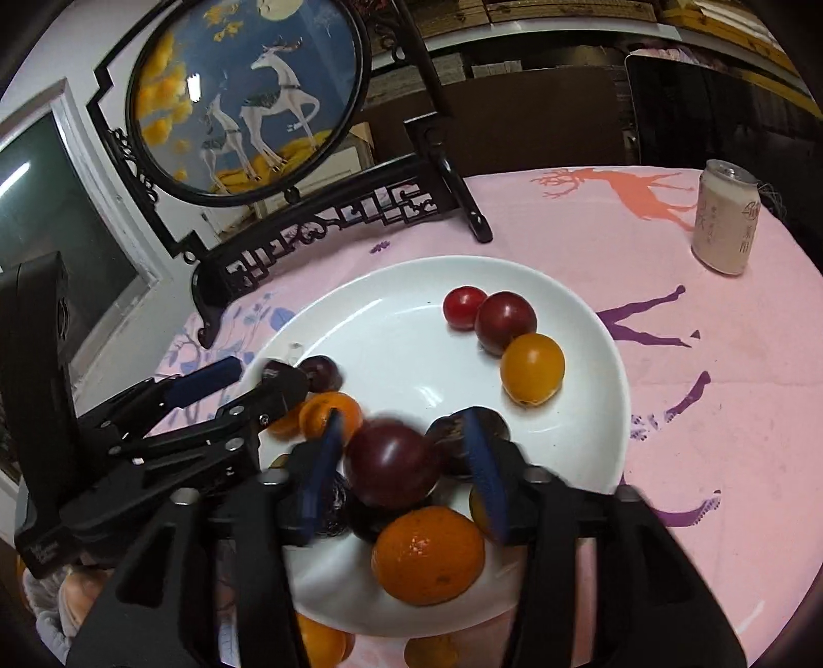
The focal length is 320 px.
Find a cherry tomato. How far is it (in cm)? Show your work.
Position in the image: (463, 307)
Opposite edges: (453, 330), (470, 285)
Span in pixels = √((470 − 453)² + (330 − 285)²) = 48 px
Physical span ≈ 3.4 cm
Distance from the camera = focal length × physical span ÷ span in pixels = 320 × 3.4 ÷ 48 = 22.7 cm
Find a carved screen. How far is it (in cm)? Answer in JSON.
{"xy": [247, 103], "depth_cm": 24.3}
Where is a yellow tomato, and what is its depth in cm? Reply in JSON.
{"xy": [532, 368], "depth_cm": 15.0}
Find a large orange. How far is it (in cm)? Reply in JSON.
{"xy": [426, 554], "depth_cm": 9.4}
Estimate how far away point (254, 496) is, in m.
0.06
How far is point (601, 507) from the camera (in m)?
0.06
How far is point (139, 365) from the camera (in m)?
0.88
